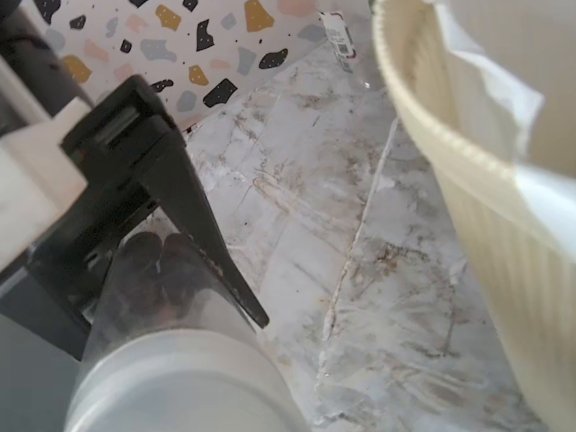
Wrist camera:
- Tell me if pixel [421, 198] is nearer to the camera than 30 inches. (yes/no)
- yes
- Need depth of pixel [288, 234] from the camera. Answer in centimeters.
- approximately 49 centimeters
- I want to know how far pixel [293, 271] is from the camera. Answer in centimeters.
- approximately 47 centimeters
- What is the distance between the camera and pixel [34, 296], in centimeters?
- approximately 14 centimeters
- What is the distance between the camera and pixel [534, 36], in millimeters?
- approximately 188 millimeters
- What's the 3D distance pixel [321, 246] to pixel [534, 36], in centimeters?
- approximately 30 centimeters
